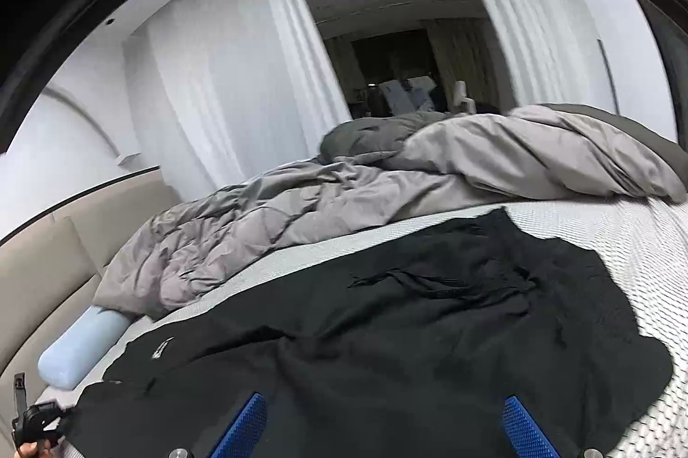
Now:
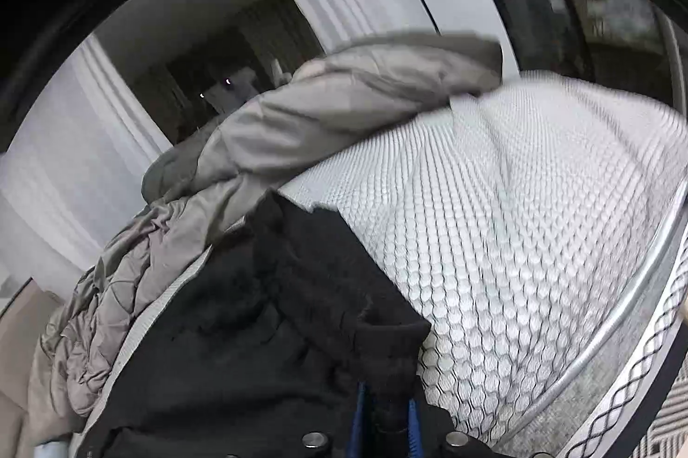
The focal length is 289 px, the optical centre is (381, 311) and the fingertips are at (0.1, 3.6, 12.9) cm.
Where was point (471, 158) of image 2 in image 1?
[676, 261]
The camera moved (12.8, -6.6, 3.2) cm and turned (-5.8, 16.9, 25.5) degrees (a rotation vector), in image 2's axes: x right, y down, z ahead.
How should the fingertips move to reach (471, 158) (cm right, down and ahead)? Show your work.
In image 1: (676, 261)
Lens distortion: too large to triangulate
Depth ~ 23.7 cm
Right of the camera ~ 8.5 cm
Down from the camera ~ -14.6 cm
From the fingertips = (right, down, depth) - fingertips = (8.5, -14.6, 23.7) - (0.1, 3.6, 12.9) = (8.4, -18.2, 10.8) cm
Between the fingers? no
